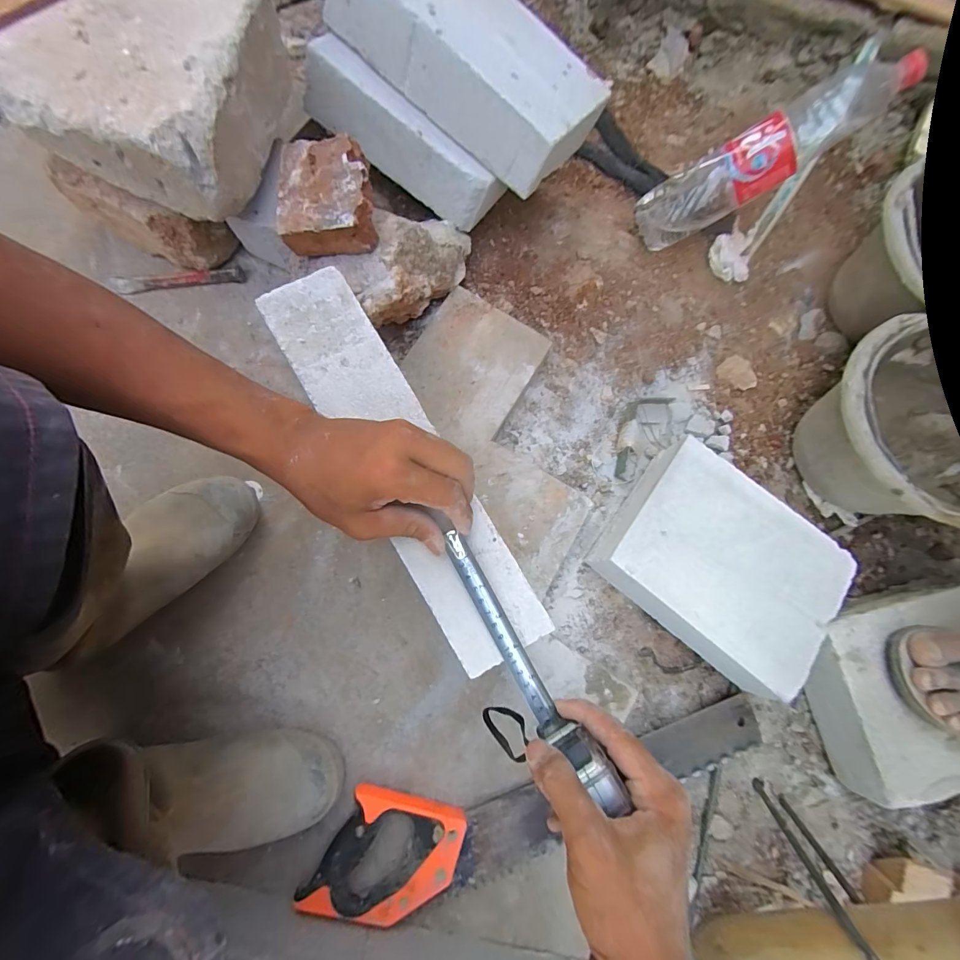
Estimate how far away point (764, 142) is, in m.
0.543
